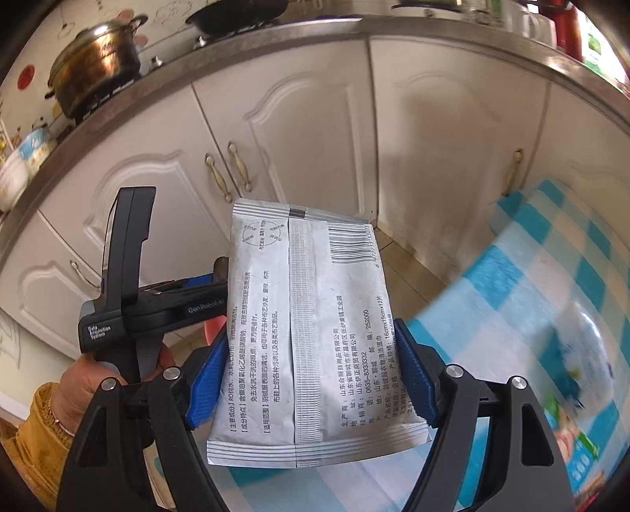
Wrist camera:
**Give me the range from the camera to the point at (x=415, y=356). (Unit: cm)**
8.3 centimeters

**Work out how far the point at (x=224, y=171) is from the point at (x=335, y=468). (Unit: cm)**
51.7 centimeters

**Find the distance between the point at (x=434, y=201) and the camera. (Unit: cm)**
57.1 centimeters

